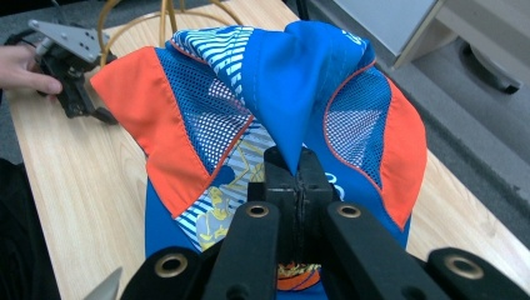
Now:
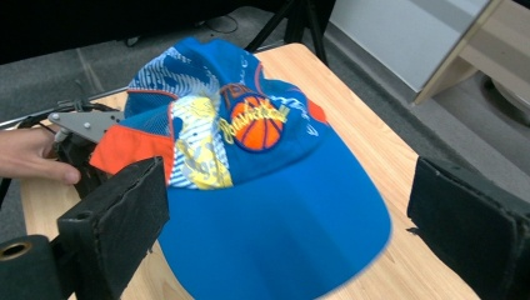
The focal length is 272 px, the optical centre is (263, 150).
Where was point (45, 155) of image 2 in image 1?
[29, 68]
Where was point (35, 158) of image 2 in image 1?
[20, 69]
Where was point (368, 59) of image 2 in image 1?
[351, 23]
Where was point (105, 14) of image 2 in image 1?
out of view
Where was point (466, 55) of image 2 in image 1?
[442, 17]
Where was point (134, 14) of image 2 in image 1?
out of view
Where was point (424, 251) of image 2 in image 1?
hidden
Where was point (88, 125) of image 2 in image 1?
[64, 35]
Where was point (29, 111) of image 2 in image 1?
hidden
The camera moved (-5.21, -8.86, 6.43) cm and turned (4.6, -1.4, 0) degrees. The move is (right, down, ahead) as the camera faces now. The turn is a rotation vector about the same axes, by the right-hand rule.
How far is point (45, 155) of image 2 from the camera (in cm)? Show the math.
Same point in image 1: (29, 68)
Lens distortion: small
With the camera's turn undone = (29, 68) rotated by (-4.6, 1.4, 0) degrees = (45, 93)
Parallax in y = 93 - 155 = -62 px
Pixels from centre = 93 - 150 = -57 px
Depth = (focal length * move down - pixels from centre * move ahead) / parallax = (272 * (-8.86) - (-57) * 6.43) / (-62) = (-2409.92 - (-366.51)) / (-62) = -2043.41 / (-62) = 33.0 cm
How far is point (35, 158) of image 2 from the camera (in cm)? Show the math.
Same point in image 1: (20, 69)
Lens distortion: small
With the camera's turn undone = (20, 69) rotated by (-4.6, 1.4, 0) degrees = (36, 94)
Parallax in y = 94 - 158 = -64 px
Pixels from centre = 94 - 150 = -56 px
Depth = (focal length * move down - pixels from centre * move ahead) / parallax = (272 * (-8.86) - (-56) * 6.43) / (-64) = (-2409.92 - (-360.08)) / (-64) = -2049.84 / (-64) = 32.0 cm
